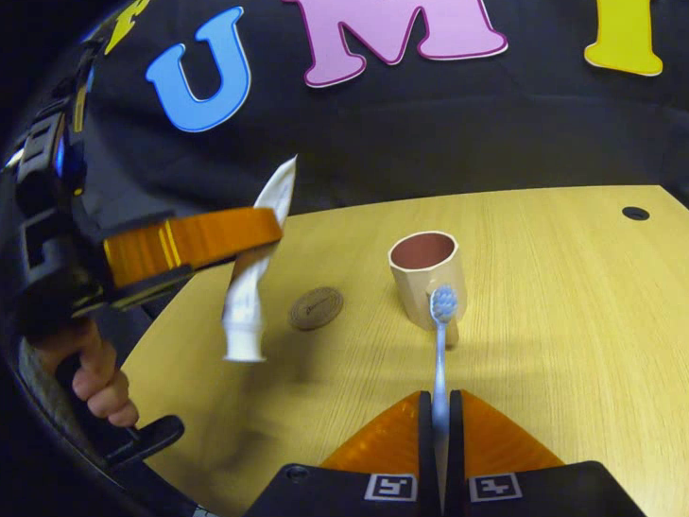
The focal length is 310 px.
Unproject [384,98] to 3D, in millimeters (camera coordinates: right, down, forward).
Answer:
(50, -325, 479)

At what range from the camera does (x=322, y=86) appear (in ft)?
1.606

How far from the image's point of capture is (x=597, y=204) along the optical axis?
39.8 cm

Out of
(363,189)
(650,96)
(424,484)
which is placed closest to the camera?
(424,484)

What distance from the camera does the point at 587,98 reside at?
0.330 metres

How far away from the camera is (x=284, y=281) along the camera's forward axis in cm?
56.2

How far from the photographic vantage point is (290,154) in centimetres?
63.5

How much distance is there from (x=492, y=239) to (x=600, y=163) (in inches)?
12.07

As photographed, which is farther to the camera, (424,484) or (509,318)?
(509,318)

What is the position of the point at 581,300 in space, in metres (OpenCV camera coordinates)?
(0.269, 0.057, 0.270)

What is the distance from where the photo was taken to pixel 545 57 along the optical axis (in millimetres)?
314

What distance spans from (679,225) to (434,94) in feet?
1.655

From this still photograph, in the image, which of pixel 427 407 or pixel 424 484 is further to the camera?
pixel 427 407

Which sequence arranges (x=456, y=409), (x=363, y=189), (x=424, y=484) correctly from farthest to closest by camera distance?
(x=363, y=189), (x=456, y=409), (x=424, y=484)

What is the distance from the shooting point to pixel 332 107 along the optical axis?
520 millimetres

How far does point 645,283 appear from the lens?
0.769ft

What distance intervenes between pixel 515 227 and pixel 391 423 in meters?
0.447

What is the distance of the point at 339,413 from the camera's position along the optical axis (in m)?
0.286

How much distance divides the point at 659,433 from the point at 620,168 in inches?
21.77

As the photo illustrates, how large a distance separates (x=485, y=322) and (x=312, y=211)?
1.814ft

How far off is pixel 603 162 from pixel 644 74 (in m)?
0.236

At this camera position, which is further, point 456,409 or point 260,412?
point 260,412

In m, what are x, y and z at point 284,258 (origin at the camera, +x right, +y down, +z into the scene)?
(-0.128, 0.000, 0.640)
